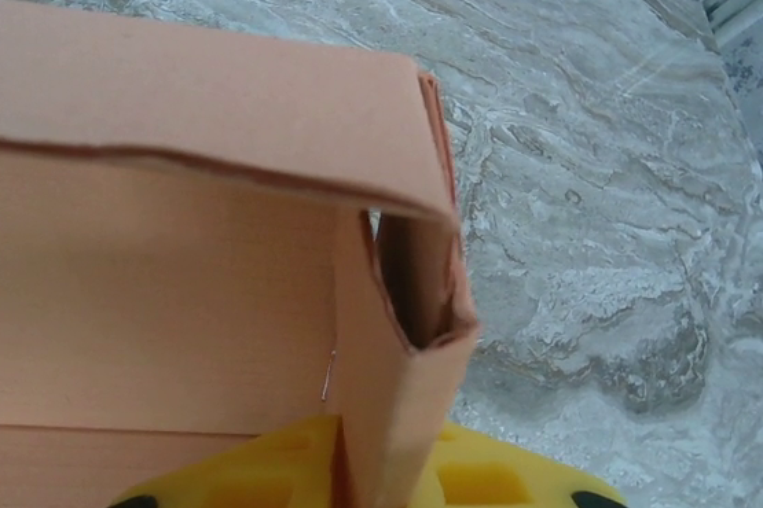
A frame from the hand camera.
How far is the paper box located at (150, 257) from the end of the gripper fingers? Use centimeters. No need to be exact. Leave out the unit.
6
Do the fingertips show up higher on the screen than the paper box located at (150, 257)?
no
